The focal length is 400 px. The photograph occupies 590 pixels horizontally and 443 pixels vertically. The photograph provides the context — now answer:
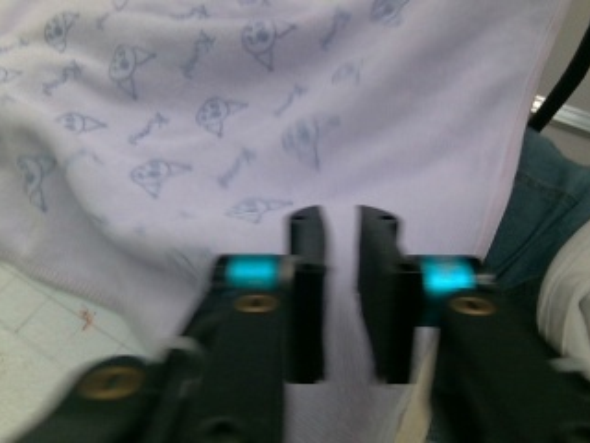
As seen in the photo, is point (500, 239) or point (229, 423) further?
point (500, 239)

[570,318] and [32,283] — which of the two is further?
[570,318]

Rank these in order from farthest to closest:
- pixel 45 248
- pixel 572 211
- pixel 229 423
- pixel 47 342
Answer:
pixel 572 211, pixel 45 248, pixel 47 342, pixel 229 423

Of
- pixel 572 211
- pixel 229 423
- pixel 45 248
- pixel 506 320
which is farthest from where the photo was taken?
pixel 572 211

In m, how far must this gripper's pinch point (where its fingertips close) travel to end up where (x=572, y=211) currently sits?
0.310

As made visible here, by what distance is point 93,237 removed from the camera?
0.192 m

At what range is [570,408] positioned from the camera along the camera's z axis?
48mm

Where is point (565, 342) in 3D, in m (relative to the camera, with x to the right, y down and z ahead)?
(0.169, 0.076, 0.246)

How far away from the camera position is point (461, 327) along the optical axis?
0.064m

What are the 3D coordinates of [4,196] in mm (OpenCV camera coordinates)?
(-155, -13, 215)

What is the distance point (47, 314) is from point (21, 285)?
0.93 inches

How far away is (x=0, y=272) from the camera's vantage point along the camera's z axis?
7.97 inches

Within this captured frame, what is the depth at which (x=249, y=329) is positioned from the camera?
6.2 cm

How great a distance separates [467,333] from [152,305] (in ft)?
0.486

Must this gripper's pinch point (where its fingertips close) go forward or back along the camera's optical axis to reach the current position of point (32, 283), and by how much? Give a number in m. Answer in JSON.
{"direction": "forward", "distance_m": 0.086}

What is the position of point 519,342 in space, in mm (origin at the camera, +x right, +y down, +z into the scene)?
(34, 18, 60)

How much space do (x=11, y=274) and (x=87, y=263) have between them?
42mm

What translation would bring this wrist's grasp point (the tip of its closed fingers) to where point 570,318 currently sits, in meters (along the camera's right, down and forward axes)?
(0.167, 0.055, 0.141)

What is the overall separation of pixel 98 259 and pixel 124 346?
0.043m

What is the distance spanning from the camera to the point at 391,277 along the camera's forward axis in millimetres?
80

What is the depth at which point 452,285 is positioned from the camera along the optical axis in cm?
7.8

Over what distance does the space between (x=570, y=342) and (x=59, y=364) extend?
0.285m

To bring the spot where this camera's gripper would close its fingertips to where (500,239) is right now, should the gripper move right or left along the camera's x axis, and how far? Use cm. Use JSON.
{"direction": "right", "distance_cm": 16.0}

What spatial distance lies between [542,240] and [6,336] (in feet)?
1.192

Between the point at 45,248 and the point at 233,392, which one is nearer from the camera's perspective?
the point at 233,392

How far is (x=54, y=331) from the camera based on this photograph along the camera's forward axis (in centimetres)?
18.6

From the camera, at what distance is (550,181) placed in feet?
1.151
